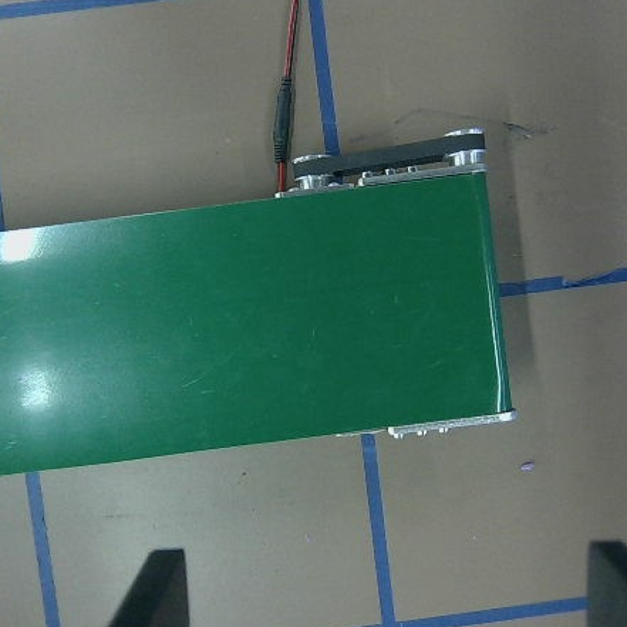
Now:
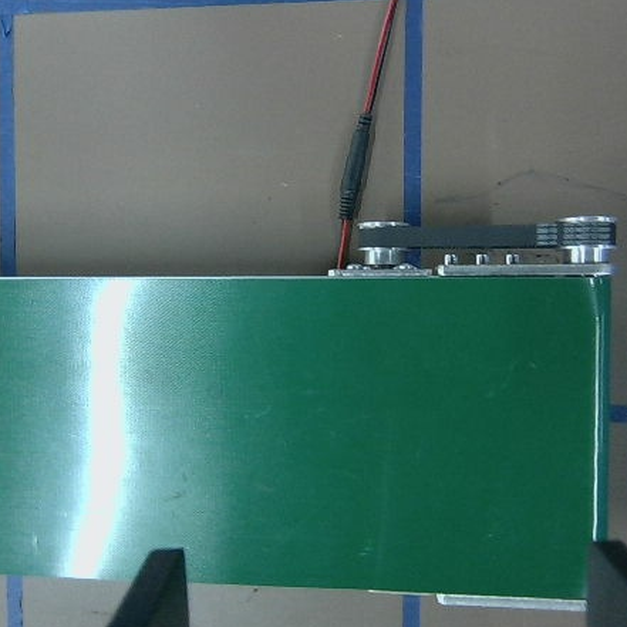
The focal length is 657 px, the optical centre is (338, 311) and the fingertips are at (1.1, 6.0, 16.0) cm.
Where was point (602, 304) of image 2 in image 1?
[481, 194]
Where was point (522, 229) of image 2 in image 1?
[417, 146]
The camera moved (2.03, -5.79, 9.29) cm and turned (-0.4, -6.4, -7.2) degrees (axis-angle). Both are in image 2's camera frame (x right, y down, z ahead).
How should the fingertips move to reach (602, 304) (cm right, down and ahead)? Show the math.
Match in image 1: (481, 194)
Lens distortion: small
Without the rotation = (481, 194) rotated by (0.4, 6.4, 7.2) degrees = (575, 210)
Shift in y = 210 - 304 = -94 px
Pixels from centre = 210 - 311 = -101 px
Depth = (focal length * move down - pixels from centre * move ahead) / shift = (657 * (-5.79) - (-101) * 9.29) / (-94) = (-3804.03 - (-938.29)) / (-94) = -2865.74 / (-94) = 30.5 cm
Right of the camera = (x - centre x) * depth / focal length = (602 - 338) * 30.5 / 657 = 12.3 cm
Down from the camera = (y - centre y) * depth / focal length = (304 - 311) * 30.5 / 657 = -0.3 cm
From the fingertips = (right, down, depth) - fingertips = (12.3, -0.3, 30.5) - (1.1, 6.0, 16.0) = (11.2, -6.3, 14.5) cm
Between the fingers? no
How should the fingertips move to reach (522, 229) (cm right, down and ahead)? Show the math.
Match in image 1: (417, 146)
Lens distortion: small
Without the rotation = (417, 146) rotated by (0.4, 6.4, 7.2) degrees = (514, 154)
Shift in y = 154 - 229 = -75 px
Pixels from centre = 154 - 311 = -157 px
Depth = (focal length * move down - pixels from centre * move ahead) / shift = (657 * (-5.79) - (-157) * 9.29) / (-75) = (-3804.03 - (-1458.53)) / (-75) = -2345.5 / (-75) = 31.3 cm
Right of the camera = (x - centre x) * depth / focal length = (522 - 338) * 31.3 / 657 = 8.8 cm
Down from the camera = (y - centre y) * depth / focal length = (229 - 311) * 31.3 / 657 = -3.9 cm
From the fingertips = (right, down, depth) - fingertips = (8.8, -3.9, 31.3) - (1.1, 6.0, 16.0) = (7.7, -9.9, 15.3) cm
Between the fingers? no
